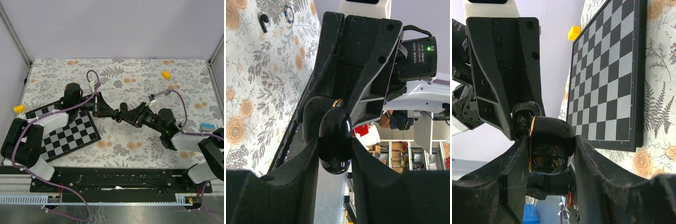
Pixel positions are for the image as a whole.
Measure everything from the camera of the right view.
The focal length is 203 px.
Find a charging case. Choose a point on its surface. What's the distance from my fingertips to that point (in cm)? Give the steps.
Where the fingertips would meet: pixel (551, 139), depth ~ 14.9 cm
Charging case: pixel (551, 142), depth ~ 13.2 cm
Forward = object depth - fingertip depth = 13.2 - 14.9 = -1.7 cm
Right of the fingertips ~ 0.0 cm
Down from the fingertips ~ 0.0 cm
Total distance = sqrt(forward**2 + right**2 + down**2) = sqrt((-1.7)**2 + 0.0**2 + 0.0**2) = 1.7 cm
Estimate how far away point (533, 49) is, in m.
0.203
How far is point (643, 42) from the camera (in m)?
0.316
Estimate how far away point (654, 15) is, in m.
0.310
